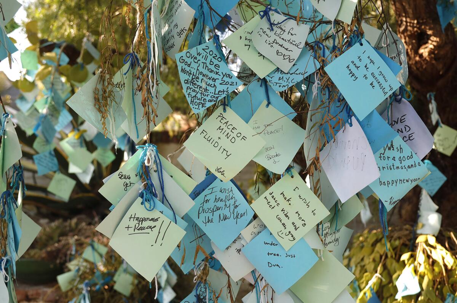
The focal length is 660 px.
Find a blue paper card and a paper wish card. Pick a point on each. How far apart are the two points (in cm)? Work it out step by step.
Blue paper card: at (363, 78), depth ≈ 102.9 cm
Paper wish card: at (224, 143), depth ≈ 105.9 cm
Offset in the image plane ≈ 24.0 cm
Depth offset = 105.9 − 102.9 = 3.0 cm
Straight-line distance = √(offset in the image plane² + depth offset²) = √(24.0² + 3.0²) = 24.2 cm
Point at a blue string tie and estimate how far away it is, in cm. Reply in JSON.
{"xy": [269, 16], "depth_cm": 106.0}
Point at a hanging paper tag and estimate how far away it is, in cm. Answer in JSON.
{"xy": [280, 40], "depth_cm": 105.9}
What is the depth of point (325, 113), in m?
1.08
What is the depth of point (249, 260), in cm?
109.2
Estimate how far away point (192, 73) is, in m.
1.06
